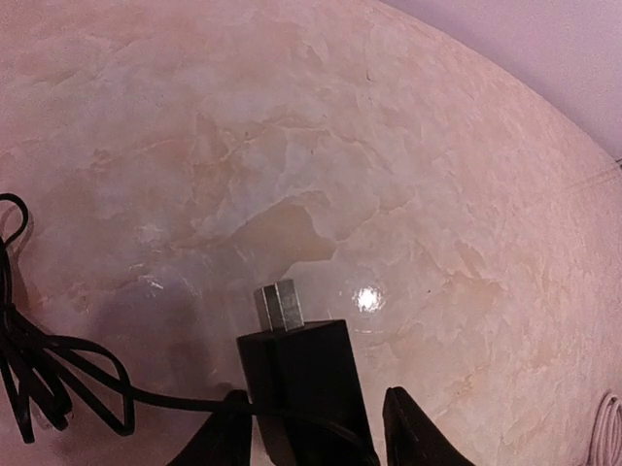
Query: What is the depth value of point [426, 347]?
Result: 151 mm.
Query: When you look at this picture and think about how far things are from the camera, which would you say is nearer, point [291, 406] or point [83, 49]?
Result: Point [291, 406].
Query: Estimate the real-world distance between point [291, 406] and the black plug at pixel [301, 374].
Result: 9 mm.
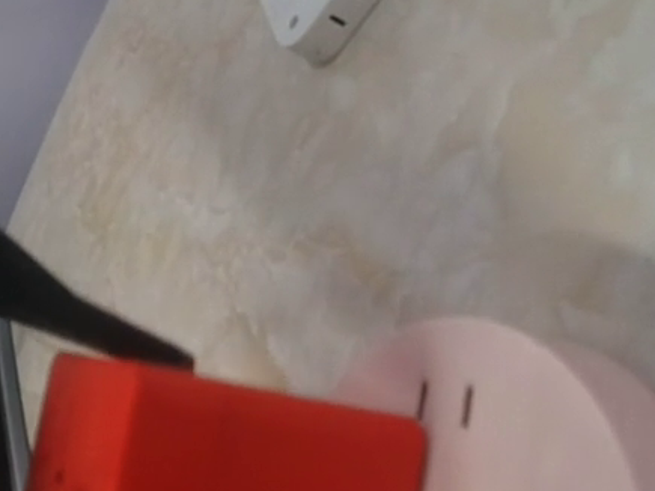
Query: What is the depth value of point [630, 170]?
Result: 163 mm.
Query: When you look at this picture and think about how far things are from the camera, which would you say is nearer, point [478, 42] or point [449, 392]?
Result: Point [449, 392].
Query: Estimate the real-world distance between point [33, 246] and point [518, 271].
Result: 455 mm.
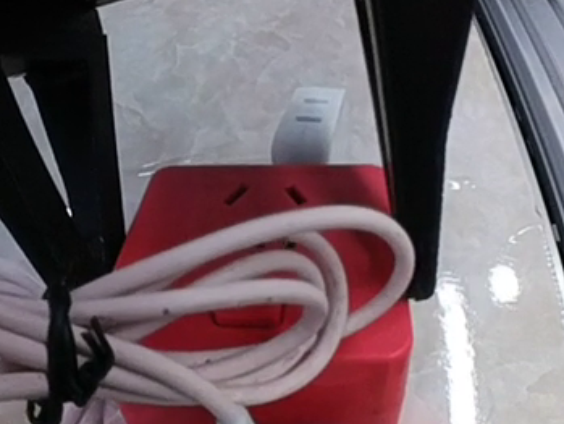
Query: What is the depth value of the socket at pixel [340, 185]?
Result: 106 mm.
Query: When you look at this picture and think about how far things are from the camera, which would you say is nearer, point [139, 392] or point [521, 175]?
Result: Point [139, 392].
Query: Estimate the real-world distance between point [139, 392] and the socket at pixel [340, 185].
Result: 55 mm.
